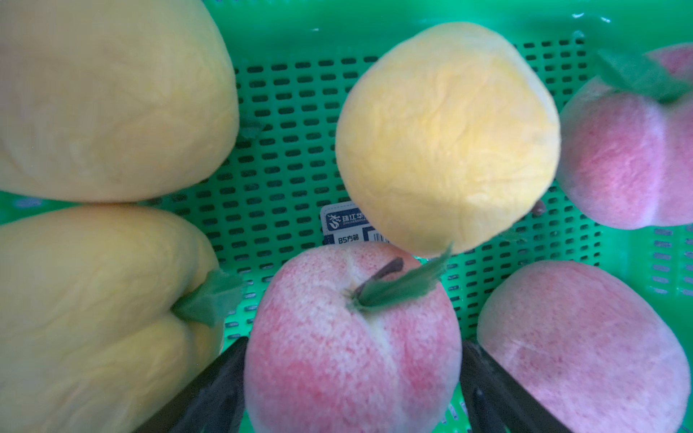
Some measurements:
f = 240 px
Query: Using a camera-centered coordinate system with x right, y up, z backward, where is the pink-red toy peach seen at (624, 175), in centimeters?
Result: (11.2, 1.5, -9.9)
